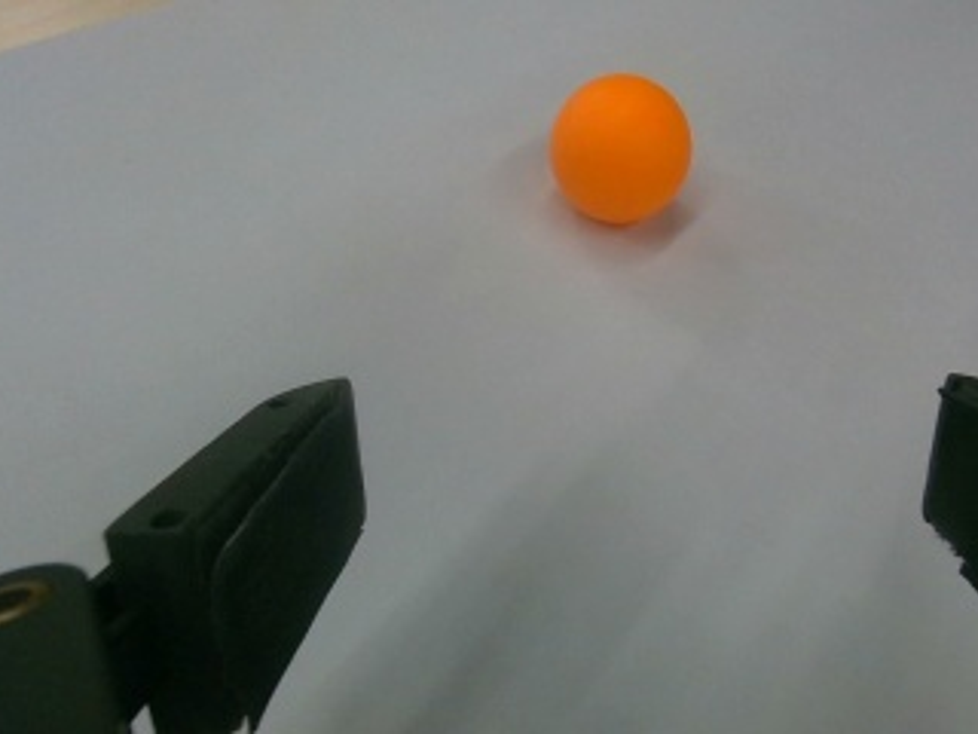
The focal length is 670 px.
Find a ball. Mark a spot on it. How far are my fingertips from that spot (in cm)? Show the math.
Where the fingertips would meet: at (634, 411), depth ≈ 11.4 cm
Ball: at (621, 148), depth ≈ 17.2 cm
Ahead = object depth − fingertip depth = 17.2 − 11.4 = 5.8 cm
Right of the fingertips ≈ 0.2 cm
Down from the fingertips ≈ -6.4 cm
Distance = √(ahead² + right² + down²) = √(5.8² + 0.2² + (-6.4)²) = 8.6 cm
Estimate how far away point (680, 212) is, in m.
0.204
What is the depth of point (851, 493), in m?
0.154
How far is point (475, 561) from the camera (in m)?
0.138
